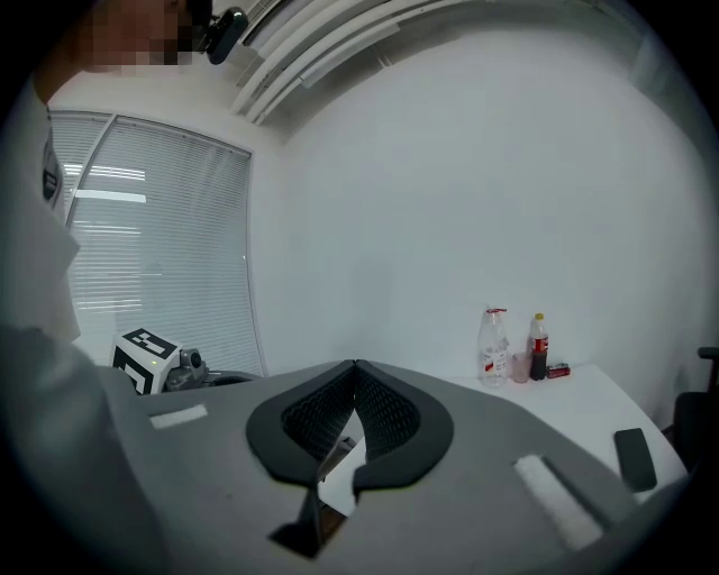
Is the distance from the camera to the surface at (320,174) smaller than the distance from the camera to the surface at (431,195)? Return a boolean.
False
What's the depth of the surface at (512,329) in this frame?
44.4 cm
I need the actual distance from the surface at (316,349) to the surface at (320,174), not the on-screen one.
93.5 cm
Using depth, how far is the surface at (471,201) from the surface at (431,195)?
14.2 cm
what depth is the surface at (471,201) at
49.4 cm
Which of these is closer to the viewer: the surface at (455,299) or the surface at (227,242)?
The surface at (455,299)
